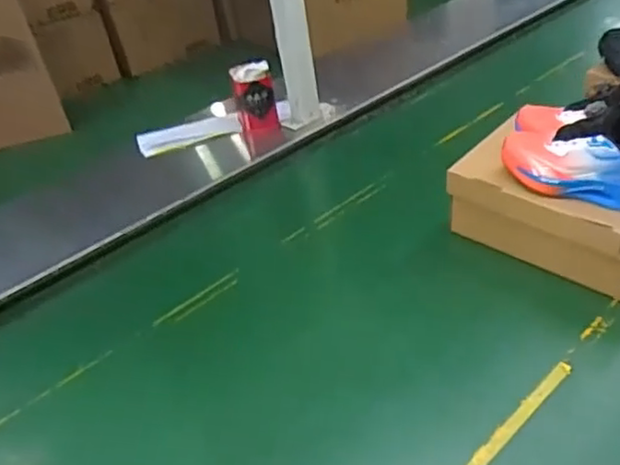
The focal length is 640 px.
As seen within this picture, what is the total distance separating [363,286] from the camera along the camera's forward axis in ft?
3.31

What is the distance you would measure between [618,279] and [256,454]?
54.2 cm

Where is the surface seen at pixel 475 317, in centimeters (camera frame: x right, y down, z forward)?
(25.9, 13.2, 97.5)

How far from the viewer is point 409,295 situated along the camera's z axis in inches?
39.35

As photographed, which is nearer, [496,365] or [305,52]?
[496,365]

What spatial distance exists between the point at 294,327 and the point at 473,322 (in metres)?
0.28

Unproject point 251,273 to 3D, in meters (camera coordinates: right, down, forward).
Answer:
(-0.084, 0.063, 1.000)

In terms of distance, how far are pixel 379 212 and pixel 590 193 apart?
0.35 meters

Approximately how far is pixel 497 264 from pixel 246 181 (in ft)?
1.49

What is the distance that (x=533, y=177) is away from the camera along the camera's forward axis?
849 mm

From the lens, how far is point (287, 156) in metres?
1.23

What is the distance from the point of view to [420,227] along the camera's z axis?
1030 mm

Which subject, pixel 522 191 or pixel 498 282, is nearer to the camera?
pixel 522 191

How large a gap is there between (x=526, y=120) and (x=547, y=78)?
2.045 ft

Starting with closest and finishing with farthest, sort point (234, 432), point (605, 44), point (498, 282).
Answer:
point (234, 432), point (498, 282), point (605, 44)

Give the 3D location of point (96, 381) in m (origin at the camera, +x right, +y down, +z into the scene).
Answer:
(-0.262, 0.189, 0.851)

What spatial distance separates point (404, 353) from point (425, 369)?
1.59 inches

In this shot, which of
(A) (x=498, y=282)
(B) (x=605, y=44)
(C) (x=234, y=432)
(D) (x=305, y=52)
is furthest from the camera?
(D) (x=305, y=52)

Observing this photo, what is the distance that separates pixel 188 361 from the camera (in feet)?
2.89

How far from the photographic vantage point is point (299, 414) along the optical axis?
2.995 ft

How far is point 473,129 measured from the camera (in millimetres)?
1184

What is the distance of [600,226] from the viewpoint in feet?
2.59

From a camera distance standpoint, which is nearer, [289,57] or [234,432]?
[234,432]
